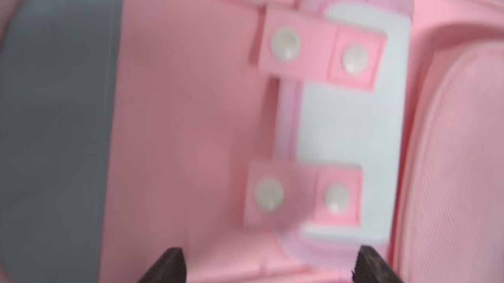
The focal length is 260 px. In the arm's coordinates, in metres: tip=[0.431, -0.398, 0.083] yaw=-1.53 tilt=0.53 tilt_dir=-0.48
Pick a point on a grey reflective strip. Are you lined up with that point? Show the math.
Grey reflective strip: at (53, 89)
Where the gripper would land: (261, 242)
Error right in the picture: about -0.070 m
Error up in the picture: about 0.058 m
Picture right, in the arm's axes = (cos(yaw), sin(yaw)) = (cos(-1.53), sin(-1.53)) = (0.041, -0.999)
Picture up, in the arm's axes = (-sin(yaw), cos(yaw)) = (0.999, 0.041)
Move = error right * picture right + error up * picture up = -0.070 * (0.041, -0.999) + 0.058 * (0.999, 0.041) = (0.055, 0.072) m
New position = tip + move = (0.431, -0.398) + (0.055, 0.072) = (0.486, -0.326) m
Length of the move = sqrt(0.055^2 + 0.072^2) = 0.091 m
Lined up (within 0.02 m)? 0.091 >= 0.02, so no
